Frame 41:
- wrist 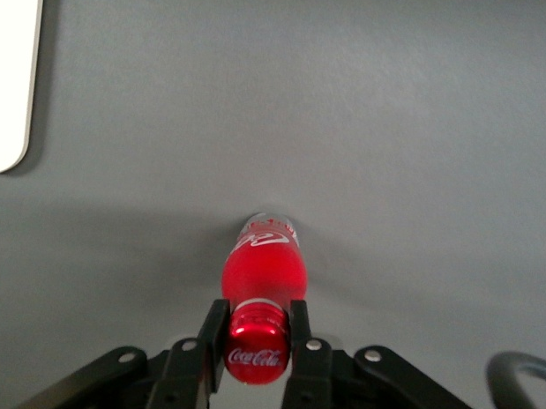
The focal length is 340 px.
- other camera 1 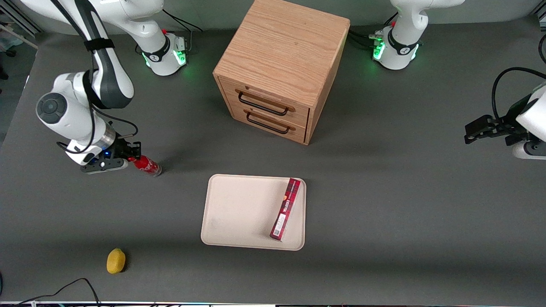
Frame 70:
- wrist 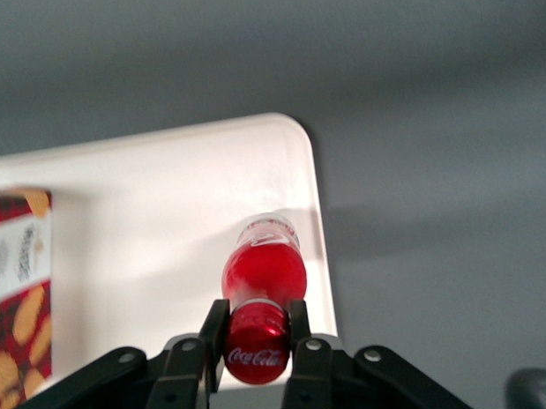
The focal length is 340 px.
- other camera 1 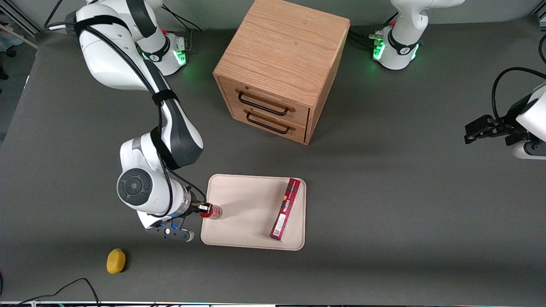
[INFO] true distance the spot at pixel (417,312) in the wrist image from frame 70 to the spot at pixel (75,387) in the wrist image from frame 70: 30.9cm
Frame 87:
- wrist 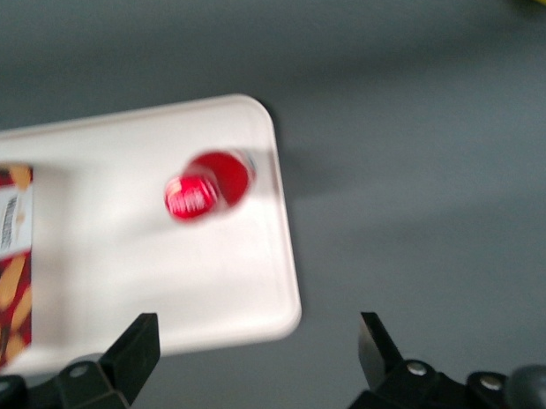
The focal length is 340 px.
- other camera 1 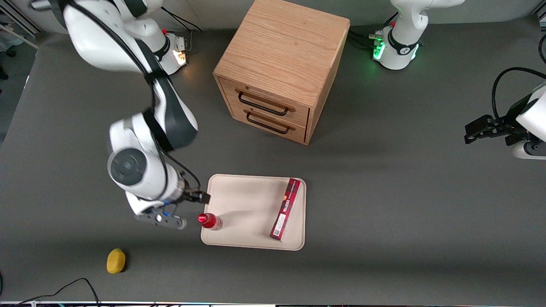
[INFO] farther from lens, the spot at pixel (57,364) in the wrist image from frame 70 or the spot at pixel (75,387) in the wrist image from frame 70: The spot at pixel (57,364) in the wrist image from frame 70
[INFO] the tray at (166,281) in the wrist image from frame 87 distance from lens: 38.4cm
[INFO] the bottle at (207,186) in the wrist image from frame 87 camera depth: 22.6cm
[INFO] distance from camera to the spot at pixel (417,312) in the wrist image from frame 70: 32.6cm
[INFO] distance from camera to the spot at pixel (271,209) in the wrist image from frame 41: 31.0cm
